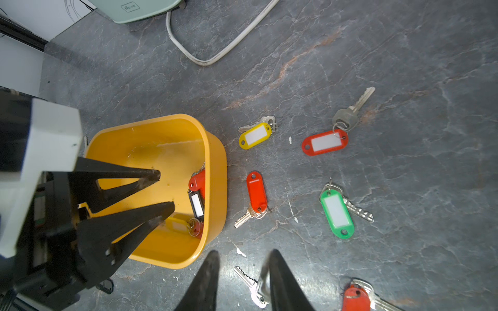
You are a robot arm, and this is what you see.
Am I, at my fingertips, closer than 11cm to the yellow-tagged key at (258, 134)?
Options: No | Yes
Answer: No
Check whether the end effector's approach axis comes within 5cm of the red-tagged key at (329, 141).
Options: No | Yes
Answer: No
how much distance between gripper fingers and the red plastic tag at (255, 178)
Options: 25.6cm | 13.7cm
Answer: 13.7cm
What's the forward offset of the red-tagged key at (329, 141) from the fingertips along the tool axis?
Options: 12.2cm | 6.4cm | 23.5cm
Answer: 12.2cm
